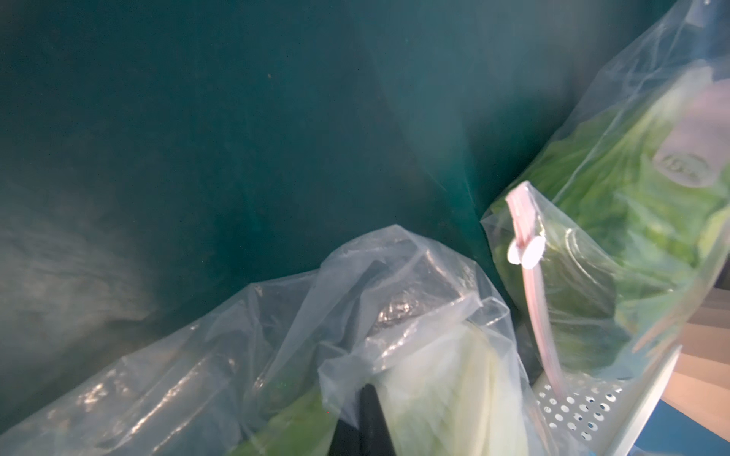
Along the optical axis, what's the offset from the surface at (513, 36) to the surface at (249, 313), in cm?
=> -3.0 cm
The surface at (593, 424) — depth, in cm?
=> 24.5 cm
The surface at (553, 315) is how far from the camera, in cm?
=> 15.1 cm
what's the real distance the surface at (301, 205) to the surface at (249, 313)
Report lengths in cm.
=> 4.7 cm
